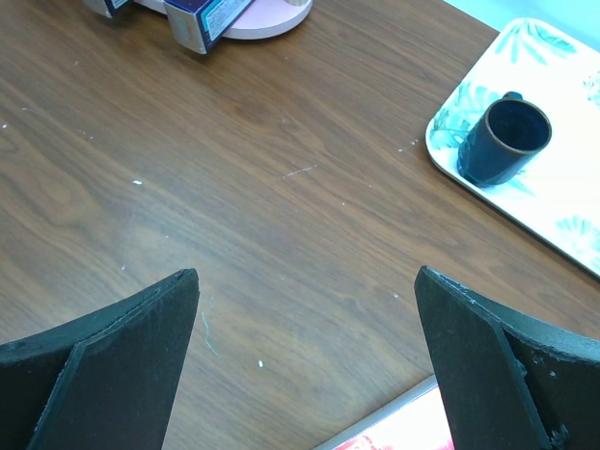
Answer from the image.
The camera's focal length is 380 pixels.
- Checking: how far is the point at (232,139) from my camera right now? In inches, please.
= 16.2
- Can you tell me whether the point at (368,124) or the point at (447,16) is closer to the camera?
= point at (368,124)
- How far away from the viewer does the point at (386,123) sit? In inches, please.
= 17.3
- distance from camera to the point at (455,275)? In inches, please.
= 14.7
